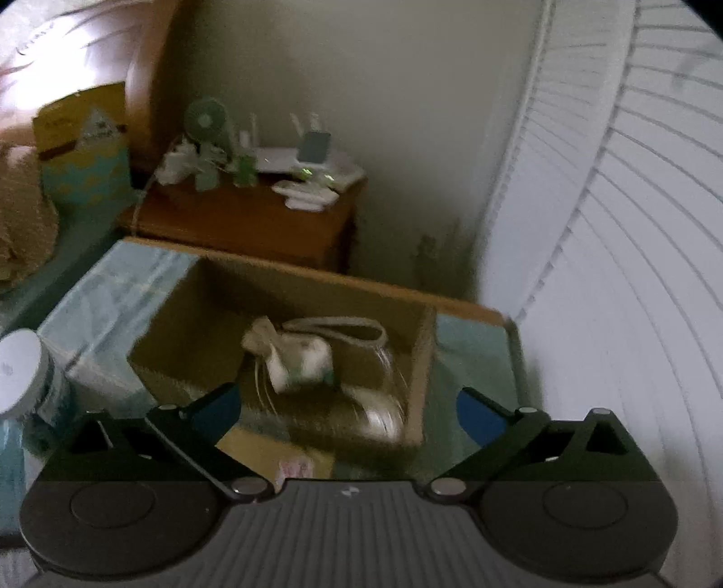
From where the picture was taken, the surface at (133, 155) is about 26.2 inches away.
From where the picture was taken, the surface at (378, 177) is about 33.1 inches away.
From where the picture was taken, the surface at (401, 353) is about 12.7 inches away.
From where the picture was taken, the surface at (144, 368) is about 8.3 inches away.
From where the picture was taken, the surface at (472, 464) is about 2.4 inches away.
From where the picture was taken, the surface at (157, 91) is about 23.4 inches away.
